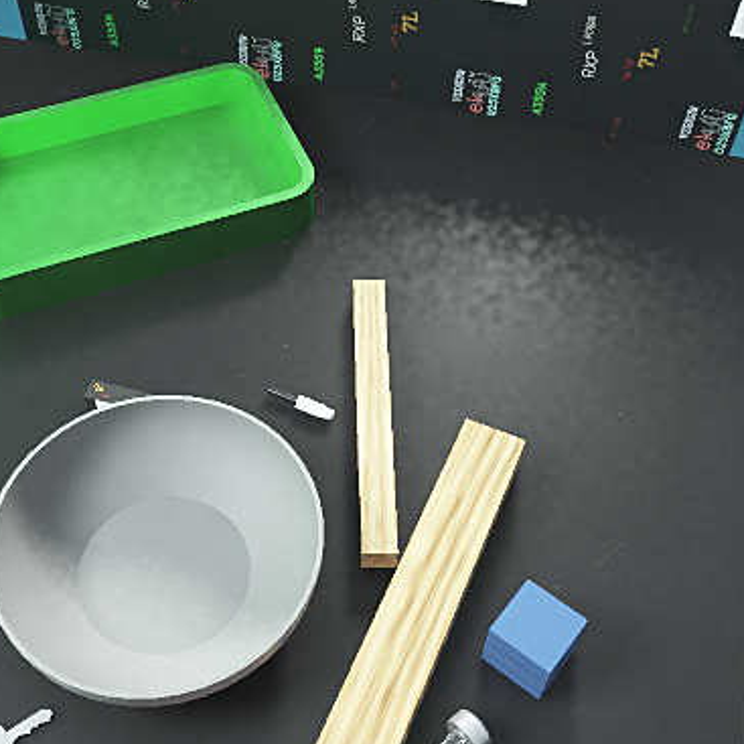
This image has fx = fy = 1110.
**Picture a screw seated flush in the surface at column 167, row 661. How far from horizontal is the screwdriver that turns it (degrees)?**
approximately 67 degrees

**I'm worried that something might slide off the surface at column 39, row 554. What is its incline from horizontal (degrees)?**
approximately 35 degrees

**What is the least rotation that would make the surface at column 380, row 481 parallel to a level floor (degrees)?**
approximately 0 degrees

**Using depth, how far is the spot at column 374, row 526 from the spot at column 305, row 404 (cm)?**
approximately 8.4 cm

